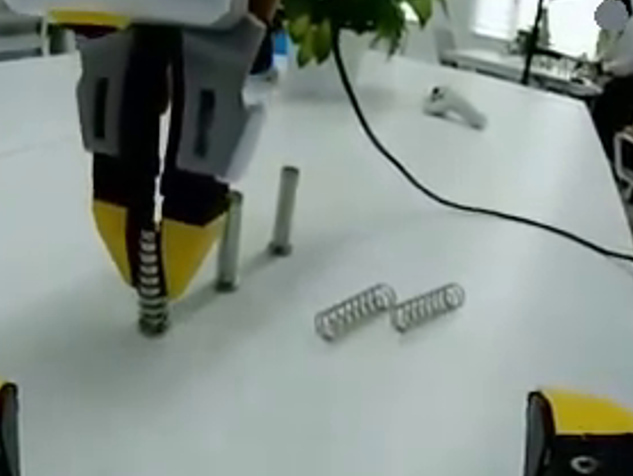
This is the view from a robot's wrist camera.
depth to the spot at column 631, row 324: 28.4 cm
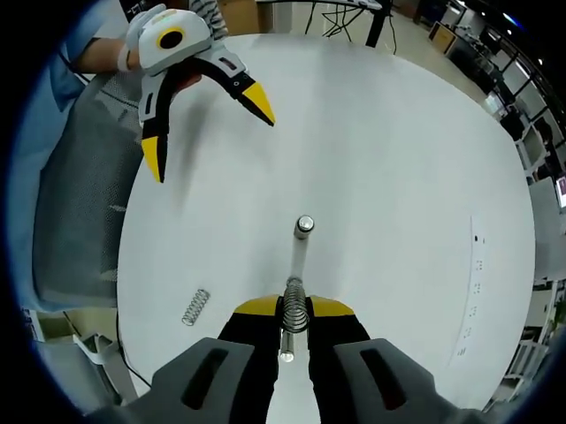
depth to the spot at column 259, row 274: 19.3 cm
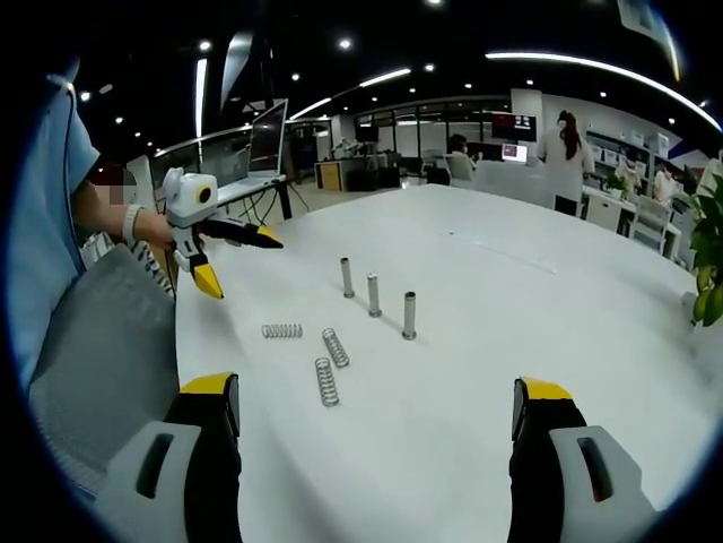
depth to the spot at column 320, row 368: 22.1 cm
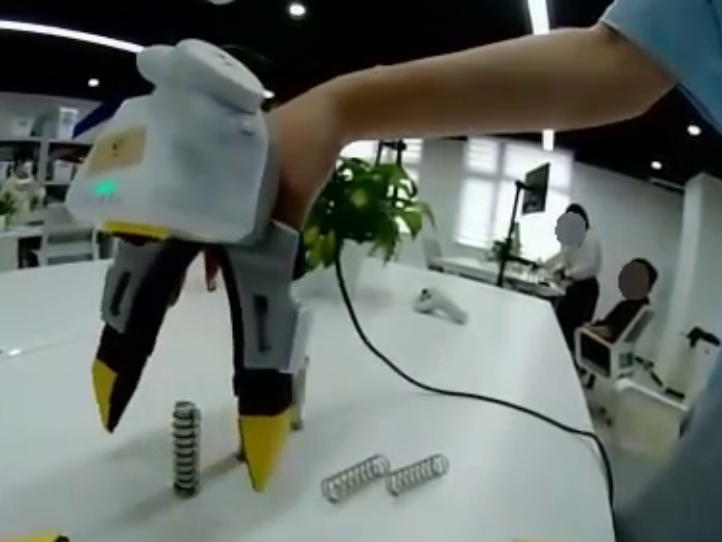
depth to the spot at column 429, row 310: 86.4 cm
